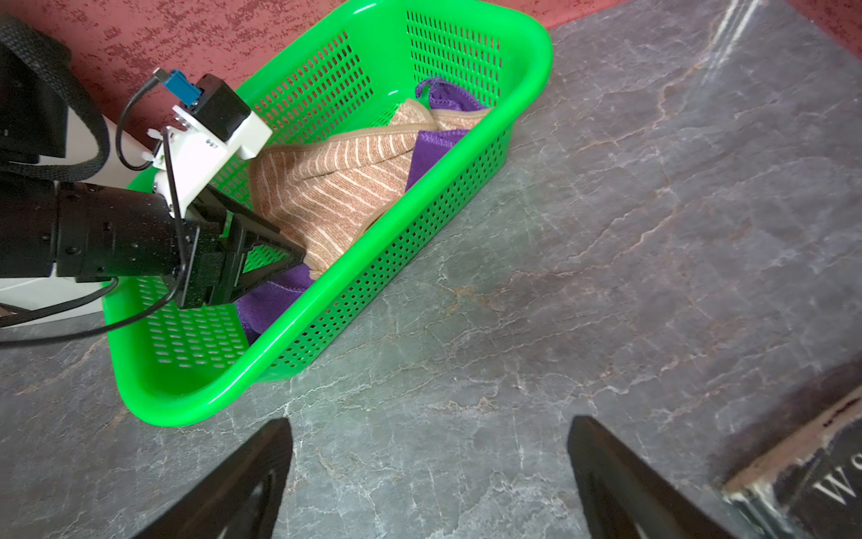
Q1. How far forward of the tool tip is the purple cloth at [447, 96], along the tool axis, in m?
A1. Approx. 0.309 m

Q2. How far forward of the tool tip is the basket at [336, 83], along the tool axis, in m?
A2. Approx. 0.349 m

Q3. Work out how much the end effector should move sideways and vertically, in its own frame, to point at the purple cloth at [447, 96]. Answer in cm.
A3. 2.0 cm right / 9.5 cm up

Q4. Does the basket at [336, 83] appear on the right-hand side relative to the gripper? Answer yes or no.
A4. No

